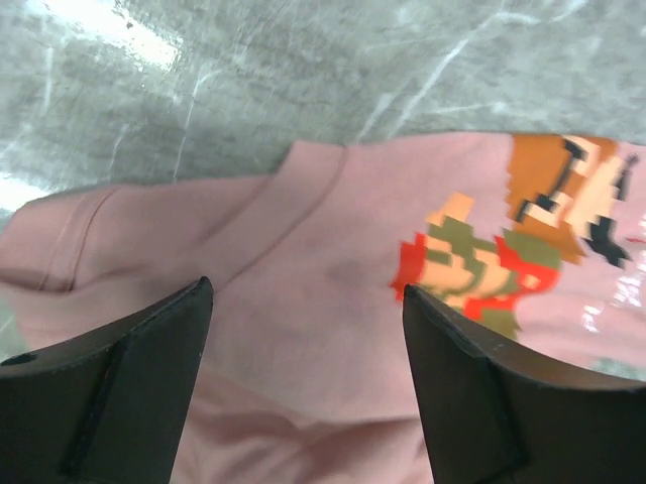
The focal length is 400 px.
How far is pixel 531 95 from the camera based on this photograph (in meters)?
0.22

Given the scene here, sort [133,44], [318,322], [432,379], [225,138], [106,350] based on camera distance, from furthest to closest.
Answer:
[318,322] > [225,138] > [133,44] > [432,379] > [106,350]

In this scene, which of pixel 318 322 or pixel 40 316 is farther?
pixel 318 322

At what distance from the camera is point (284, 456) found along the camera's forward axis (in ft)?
0.65

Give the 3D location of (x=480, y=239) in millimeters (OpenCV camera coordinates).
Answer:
(85, -3, 210)

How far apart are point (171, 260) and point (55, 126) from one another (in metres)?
0.06

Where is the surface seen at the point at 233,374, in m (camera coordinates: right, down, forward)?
(-0.040, 0.060, 0.181)

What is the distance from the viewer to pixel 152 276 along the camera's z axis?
15.3cm

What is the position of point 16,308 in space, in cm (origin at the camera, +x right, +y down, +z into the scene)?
(-11.7, 2.4, 15.0)

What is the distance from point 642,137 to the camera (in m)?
0.27

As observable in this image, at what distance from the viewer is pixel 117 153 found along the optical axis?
0.490ft

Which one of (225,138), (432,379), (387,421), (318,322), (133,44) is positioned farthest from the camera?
(387,421)

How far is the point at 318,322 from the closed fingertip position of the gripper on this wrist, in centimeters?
4.2

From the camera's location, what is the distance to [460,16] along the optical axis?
18.7 centimetres

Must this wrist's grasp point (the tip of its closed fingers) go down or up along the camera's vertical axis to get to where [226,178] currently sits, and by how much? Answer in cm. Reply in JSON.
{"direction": "up", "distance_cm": 4.4}

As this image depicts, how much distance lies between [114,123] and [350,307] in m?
0.13

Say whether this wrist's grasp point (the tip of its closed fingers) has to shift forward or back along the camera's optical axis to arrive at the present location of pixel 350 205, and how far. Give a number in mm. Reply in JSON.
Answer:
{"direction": "forward", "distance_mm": 29}

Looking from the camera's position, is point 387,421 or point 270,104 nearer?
point 270,104

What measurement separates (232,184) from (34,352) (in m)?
0.09

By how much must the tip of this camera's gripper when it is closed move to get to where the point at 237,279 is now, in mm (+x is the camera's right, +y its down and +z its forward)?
(-30, -3, 20)

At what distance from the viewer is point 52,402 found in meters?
0.06

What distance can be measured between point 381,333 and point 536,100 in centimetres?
15.7

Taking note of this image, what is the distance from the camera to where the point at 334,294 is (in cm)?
18.7

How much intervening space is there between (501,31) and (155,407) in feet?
0.73

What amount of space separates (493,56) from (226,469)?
0.25m

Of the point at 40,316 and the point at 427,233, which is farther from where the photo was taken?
the point at 427,233

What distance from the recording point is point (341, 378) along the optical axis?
0.646 feet
